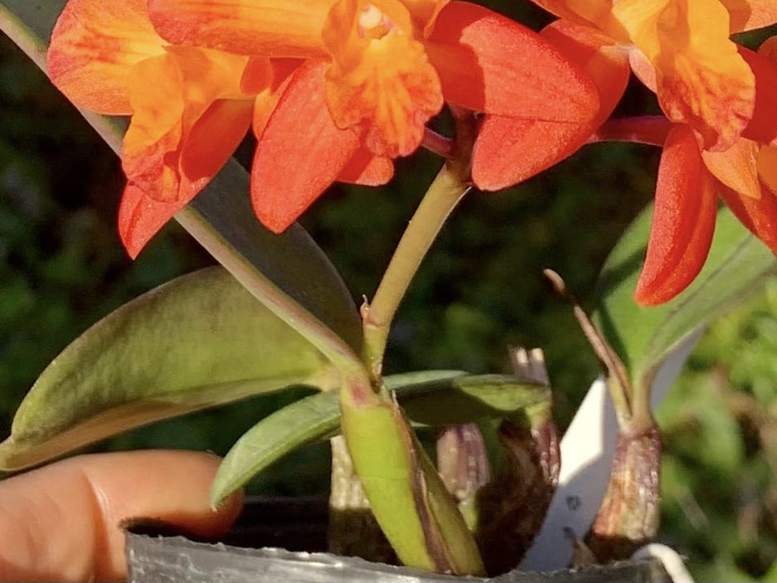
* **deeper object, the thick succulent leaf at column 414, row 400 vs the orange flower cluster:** the thick succulent leaf
